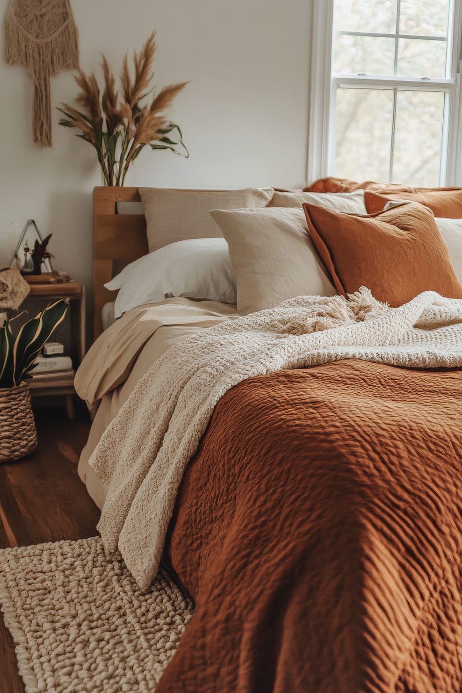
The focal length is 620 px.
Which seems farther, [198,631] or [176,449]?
[176,449]

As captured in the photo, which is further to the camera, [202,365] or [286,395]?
[202,365]

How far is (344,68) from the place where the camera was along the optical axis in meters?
3.21

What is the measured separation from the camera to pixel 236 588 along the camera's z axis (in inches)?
33.1

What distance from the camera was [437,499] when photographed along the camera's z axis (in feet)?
2.69

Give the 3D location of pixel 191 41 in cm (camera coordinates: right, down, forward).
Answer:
(-19, -146, 294)

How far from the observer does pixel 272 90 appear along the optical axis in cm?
309

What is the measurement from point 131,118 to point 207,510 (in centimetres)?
209

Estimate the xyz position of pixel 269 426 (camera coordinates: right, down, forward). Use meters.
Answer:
(0.06, 0.13, 1.00)

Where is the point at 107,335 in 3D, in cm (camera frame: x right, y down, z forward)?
(-44, -4, 219)

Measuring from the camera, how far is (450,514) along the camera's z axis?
2.67 ft

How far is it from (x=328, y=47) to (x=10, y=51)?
60.1 inches

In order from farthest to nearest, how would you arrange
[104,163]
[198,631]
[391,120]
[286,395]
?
[391,120]
[104,163]
[286,395]
[198,631]

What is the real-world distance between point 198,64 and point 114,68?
40 cm

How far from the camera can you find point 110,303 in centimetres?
267

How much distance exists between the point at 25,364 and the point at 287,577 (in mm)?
1761

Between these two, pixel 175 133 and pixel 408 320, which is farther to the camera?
pixel 175 133

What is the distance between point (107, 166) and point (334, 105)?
1234 millimetres

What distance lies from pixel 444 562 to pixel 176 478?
61 cm

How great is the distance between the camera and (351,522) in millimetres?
764

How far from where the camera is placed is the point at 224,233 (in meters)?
2.09

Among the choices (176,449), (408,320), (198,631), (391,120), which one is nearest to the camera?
(198,631)

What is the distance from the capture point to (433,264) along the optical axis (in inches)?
77.1
